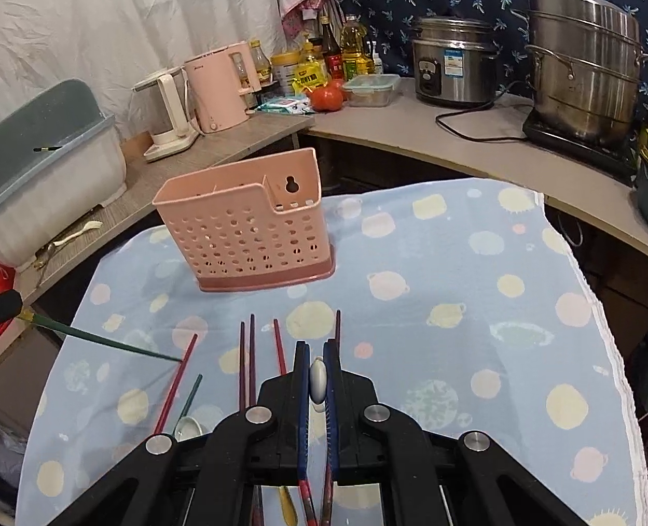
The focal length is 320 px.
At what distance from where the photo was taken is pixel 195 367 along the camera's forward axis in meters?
0.332

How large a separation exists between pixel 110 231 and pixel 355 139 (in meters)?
0.543

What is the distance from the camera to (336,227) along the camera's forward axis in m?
0.463

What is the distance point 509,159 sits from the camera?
52.4cm

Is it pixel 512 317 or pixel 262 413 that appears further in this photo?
pixel 512 317

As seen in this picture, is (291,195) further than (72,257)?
No

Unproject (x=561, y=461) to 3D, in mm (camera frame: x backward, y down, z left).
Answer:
(-178, 167, -206)

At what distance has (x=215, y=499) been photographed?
0.142 ft

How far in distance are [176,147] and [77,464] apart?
73.0cm

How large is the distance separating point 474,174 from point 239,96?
25.44 inches

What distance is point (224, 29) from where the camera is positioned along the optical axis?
827mm

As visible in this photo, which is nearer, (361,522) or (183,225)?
(361,522)

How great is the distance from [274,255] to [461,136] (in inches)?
19.91

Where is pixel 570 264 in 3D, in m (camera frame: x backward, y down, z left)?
(-0.322, -0.002, -0.314)

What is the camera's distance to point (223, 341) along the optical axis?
1.163 ft

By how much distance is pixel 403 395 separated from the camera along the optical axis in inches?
10.73

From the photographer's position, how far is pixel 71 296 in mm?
515

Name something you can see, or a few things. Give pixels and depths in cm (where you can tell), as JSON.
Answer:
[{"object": "white spoon", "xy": [318, 383]}, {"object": "gold spoon", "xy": [287, 510], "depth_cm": 20.9}]
